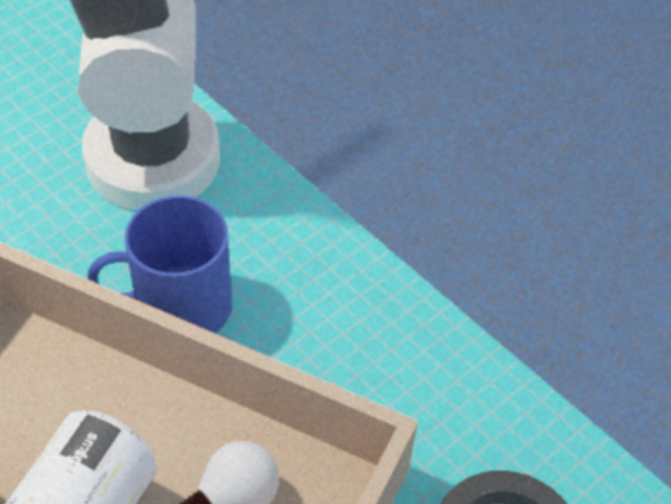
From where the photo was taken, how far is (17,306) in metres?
1.041

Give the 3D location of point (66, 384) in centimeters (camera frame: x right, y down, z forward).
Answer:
(-22.9, 11.3, 99.3)

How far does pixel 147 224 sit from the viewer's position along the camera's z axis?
1.010 meters

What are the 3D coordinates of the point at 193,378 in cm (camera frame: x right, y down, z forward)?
(-12.0, 10.6, 98.9)

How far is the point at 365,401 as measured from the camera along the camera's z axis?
0.910 m

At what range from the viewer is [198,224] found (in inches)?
40.34

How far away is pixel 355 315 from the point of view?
105.2cm

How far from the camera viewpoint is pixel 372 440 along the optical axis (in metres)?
0.930

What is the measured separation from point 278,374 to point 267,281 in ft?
0.544

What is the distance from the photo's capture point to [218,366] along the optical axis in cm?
95.4

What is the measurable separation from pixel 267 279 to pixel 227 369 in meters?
0.143

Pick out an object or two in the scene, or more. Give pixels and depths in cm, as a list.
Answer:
- bulb [230,486]: 88.5 cm
- jar [73,503]: 84.0 cm

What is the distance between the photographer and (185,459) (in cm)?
95.3
